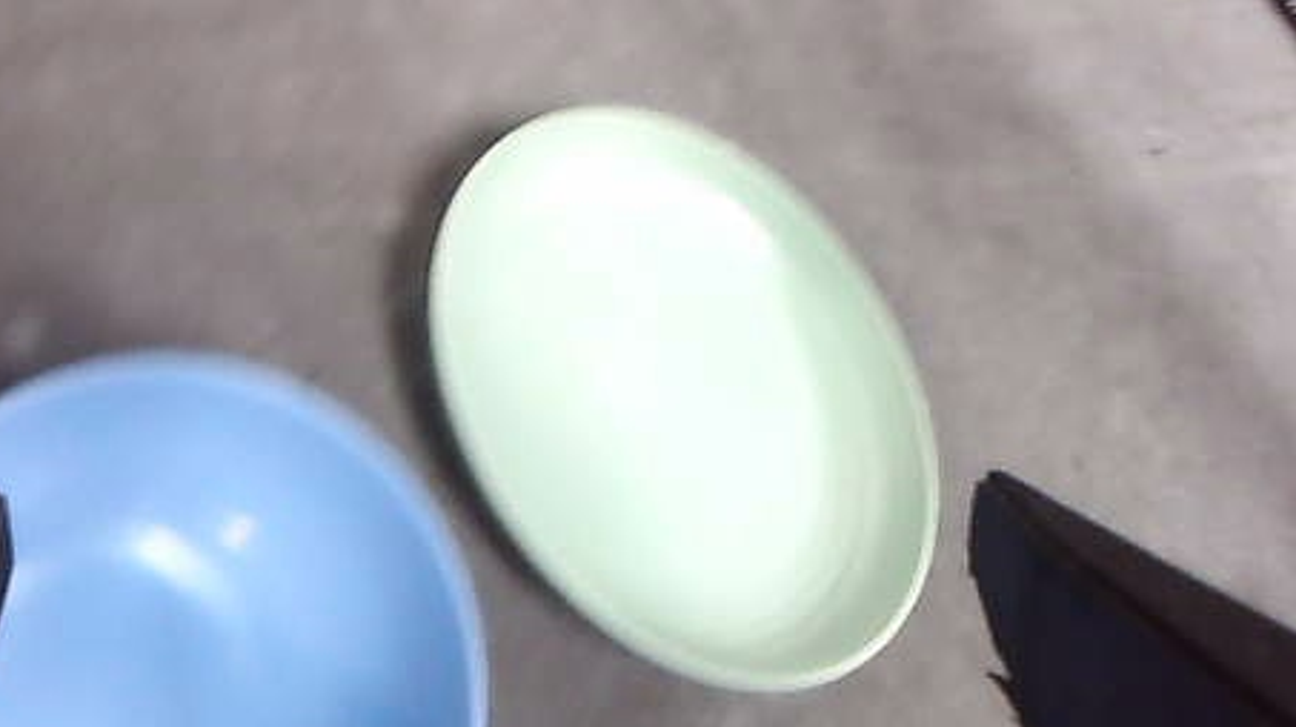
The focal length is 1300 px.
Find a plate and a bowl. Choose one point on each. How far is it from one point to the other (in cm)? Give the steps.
Plate: at (676, 393), depth ≈ 44.0 cm
Bowl: at (201, 636), depth ≈ 32.3 cm
Gap in the image plane ≈ 14.1 cm
Depth gap = 44.0 − 32.3 = 11.7 cm
Total distance = √(gap in the image plane² + depth gap²) = √(14.1² + 11.7²) = 18.3 cm
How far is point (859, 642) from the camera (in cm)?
40.5
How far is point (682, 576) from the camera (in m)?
0.402
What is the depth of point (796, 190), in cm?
54.6
